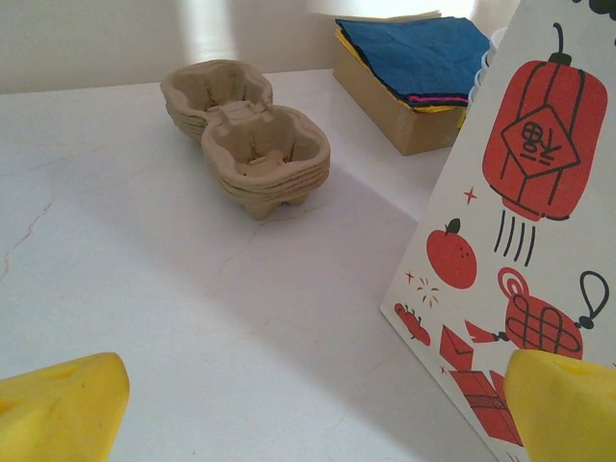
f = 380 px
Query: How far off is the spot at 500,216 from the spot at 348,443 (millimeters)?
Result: 175 millimeters.
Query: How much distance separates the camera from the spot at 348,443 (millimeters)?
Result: 247 millimeters.
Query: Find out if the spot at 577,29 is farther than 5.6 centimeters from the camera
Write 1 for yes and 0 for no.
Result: 1
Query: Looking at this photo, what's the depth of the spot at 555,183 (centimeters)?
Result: 14.3 centimeters.
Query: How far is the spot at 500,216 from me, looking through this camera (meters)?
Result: 0.172 meters.
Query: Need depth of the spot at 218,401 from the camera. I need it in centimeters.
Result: 25.9 centimeters.
